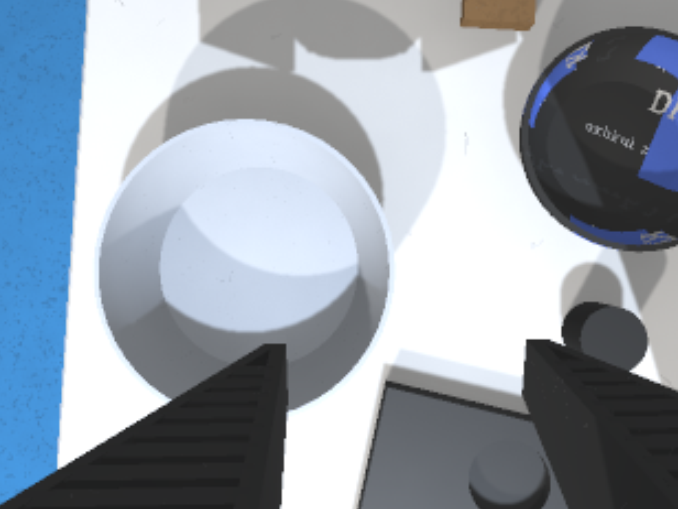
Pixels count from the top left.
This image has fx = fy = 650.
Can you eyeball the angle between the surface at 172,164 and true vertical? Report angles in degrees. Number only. 15
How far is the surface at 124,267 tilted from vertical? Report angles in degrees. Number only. 16
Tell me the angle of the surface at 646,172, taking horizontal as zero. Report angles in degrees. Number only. 0
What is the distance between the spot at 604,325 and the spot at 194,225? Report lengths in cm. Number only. 17.3
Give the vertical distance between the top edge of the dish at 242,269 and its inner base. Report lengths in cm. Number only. 3.9
